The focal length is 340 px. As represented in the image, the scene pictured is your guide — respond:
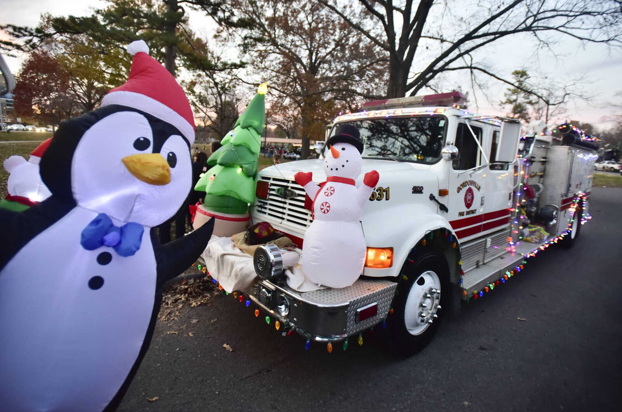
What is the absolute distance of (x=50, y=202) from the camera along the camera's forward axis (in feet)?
4.89

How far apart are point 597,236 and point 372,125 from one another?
886 centimetres

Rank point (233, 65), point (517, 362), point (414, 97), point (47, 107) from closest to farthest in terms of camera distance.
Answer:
point (517, 362) < point (414, 97) < point (233, 65) < point (47, 107)

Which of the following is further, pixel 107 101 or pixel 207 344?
pixel 207 344

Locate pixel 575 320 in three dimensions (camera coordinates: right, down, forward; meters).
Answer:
(3.39, 1.47, 4.37)

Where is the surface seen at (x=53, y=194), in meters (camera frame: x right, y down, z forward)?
(-1.13, -0.05, 1.50)

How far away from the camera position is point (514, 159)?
402 centimetres

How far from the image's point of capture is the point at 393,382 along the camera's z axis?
9.81 feet

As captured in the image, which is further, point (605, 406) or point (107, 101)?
point (605, 406)

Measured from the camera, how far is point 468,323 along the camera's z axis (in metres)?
4.16

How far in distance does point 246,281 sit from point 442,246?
2.05 meters

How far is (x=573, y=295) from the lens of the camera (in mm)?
5176

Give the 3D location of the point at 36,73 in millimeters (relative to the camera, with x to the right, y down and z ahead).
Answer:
(-9299, -4492, 11539)

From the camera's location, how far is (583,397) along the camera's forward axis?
9.57 ft

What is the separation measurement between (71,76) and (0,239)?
11.5 meters

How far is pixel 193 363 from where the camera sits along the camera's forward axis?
3.14m

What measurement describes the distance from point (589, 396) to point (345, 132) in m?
3.09

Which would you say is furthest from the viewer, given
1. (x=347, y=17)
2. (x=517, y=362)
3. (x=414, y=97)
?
(x=347, y=17)

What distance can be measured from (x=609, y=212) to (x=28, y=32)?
19812 millimetres

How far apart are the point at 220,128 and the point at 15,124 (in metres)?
30.9

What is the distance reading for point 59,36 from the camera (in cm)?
750

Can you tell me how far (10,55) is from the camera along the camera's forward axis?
22.7 feet
